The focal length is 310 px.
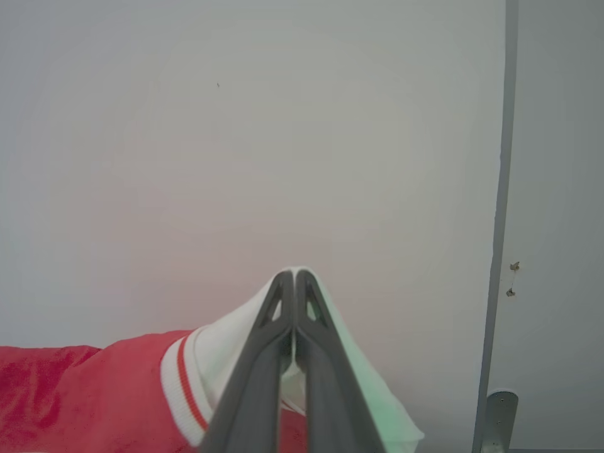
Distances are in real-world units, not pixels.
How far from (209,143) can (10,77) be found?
0.778ft

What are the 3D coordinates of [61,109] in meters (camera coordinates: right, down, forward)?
(-0.245, -0.120, 0.300)

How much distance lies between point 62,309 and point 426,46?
522mm

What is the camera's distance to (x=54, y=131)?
1.005ft

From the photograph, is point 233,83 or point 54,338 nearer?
point 233,83

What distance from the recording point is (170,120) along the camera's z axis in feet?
0.968

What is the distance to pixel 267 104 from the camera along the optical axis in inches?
11.15

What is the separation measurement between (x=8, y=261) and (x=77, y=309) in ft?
0.340

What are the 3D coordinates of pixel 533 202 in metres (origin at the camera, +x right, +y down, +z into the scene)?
(0.240, -0.025, 0.327)

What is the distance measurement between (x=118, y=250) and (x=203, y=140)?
172mm

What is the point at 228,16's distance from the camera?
26.3 cm

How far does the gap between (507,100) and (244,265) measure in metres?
0.313

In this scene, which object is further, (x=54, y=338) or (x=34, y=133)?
(x=54, y=338)

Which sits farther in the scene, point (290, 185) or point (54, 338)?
point (54, 338)

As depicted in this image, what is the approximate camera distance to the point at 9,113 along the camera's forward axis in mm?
305

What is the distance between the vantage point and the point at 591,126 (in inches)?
11.96

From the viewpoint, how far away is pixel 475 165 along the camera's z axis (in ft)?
1.018

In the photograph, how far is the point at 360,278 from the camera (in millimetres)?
341

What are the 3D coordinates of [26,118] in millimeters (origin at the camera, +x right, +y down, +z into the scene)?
(-288, -113, 305)

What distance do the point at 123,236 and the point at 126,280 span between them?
6.1 centimetres

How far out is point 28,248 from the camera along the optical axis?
36.2 cm
